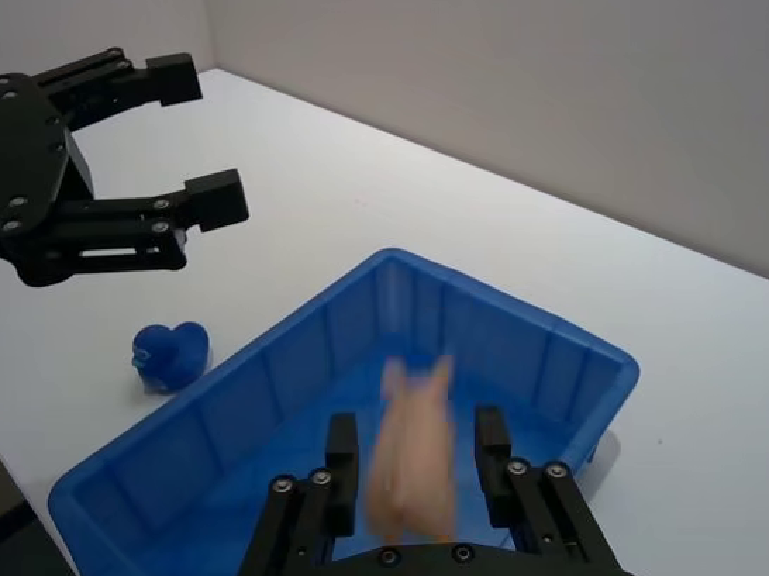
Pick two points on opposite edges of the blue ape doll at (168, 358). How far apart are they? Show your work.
Physical span ≈ 4.7 cm
Edges: (132, 362), (208, 355)
Apparent span = sqrt((208 - 132)^2 + (362 - 355)^2) = 76 px
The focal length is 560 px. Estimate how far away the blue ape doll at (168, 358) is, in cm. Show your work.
Distance = focal length * physical span / apparent span = 560 * 4.7 / 76 = 34.6 cm
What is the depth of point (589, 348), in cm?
30.5
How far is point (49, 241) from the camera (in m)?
0.167
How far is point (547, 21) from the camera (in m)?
0.494
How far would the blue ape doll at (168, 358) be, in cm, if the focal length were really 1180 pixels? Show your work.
Distance = focal length * physical span / apparent span = 1180 * 4.7 / 76 = 73.0 cm
